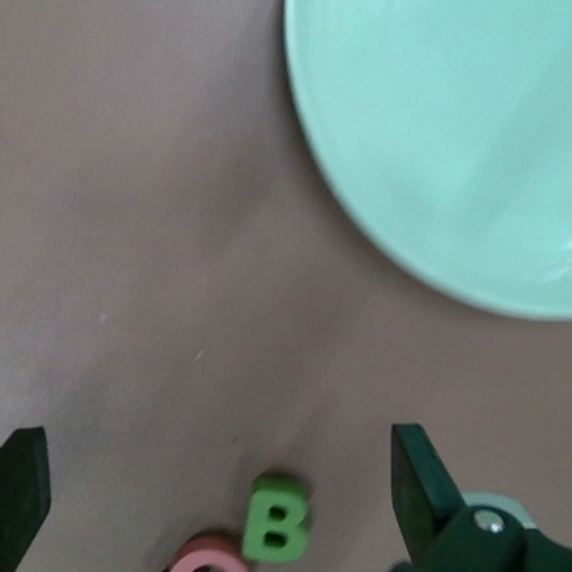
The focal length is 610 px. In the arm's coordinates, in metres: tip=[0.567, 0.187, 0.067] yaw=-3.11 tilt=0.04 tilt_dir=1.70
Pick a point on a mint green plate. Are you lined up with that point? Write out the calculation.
Mint green plate: pixel (521, 17)
Spot straight below the gripper: (228, 345)
Gap right in the picture ≈ 0.108 m
Gap up in the picture ≈ 0.120 m
Picture right, in the arm's axes = (cos(yaw), sin(yaw)) = (cos(-3.11), sin(-3.11)) = (-1.000, -0.032)
Picture up, in the arm's axes = (-sin(yaw), cos(yaw)) = (0.032, -1.000)
Move = gap right × picture right + gap up × picture up = 0.108 × (-1.000, -0.032) + 0.120 × (0.032, -1.000) = (-0.104, -0.123) m
Target = tip + move = (0.567, 0.187) + (-0.104, -0.123) = (0.463, 0.064) m
Length of the move = √((-0.104)² + (-0.123)²) = 0.161 m
Lined up (within 0.02 m)? 0.161 ≥ 0.02, so no
